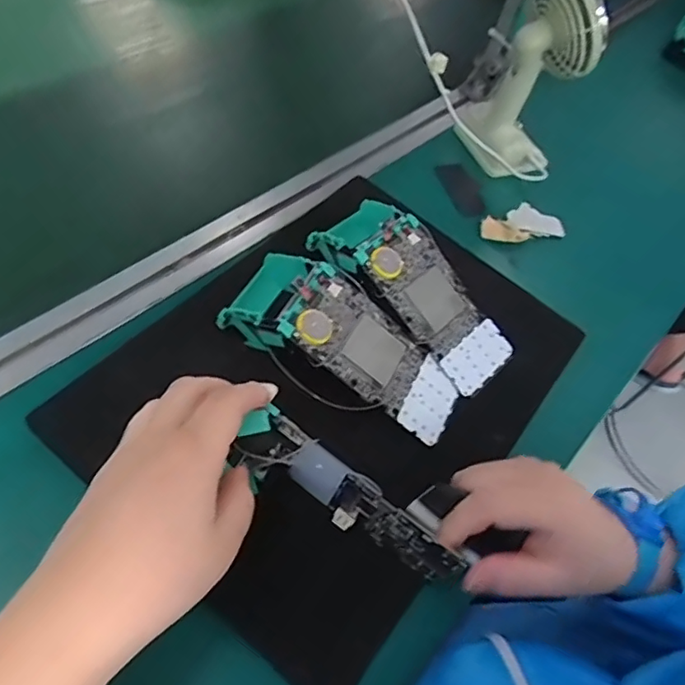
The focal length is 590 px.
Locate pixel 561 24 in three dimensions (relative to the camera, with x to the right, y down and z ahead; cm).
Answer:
(17.8, -25.9, 48.0)

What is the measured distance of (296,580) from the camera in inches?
15.38

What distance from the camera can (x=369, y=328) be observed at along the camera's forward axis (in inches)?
16.33

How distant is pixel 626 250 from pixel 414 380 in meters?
0.78

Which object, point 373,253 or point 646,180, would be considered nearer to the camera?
point 373,253

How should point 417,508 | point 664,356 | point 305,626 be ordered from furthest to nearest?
1. point 664,356
2. point 305,626
3. point 417,508

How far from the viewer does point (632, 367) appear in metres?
1.25

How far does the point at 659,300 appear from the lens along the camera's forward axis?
1.12 m

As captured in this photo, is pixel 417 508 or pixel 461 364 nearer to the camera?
pixel 417 508

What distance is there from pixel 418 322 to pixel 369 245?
6.8 centimetres

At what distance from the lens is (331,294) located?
0.41 meters

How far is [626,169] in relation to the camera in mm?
843

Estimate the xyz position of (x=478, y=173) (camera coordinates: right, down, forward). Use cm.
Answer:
(13.6, -16.9, 58.7)

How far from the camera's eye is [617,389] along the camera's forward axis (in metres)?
1.29

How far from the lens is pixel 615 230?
990 millimetres

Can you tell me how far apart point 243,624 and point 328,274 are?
23.6 cm

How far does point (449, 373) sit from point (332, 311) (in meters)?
0.10

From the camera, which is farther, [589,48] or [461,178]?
[461,178]

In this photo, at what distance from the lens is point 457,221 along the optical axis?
0.53 metres

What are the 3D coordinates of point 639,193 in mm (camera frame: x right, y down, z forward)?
(454, -229, 901)

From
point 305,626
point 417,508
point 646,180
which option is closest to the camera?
point 417,508

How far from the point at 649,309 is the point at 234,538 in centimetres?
110.0

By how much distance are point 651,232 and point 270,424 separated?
896 millimetres
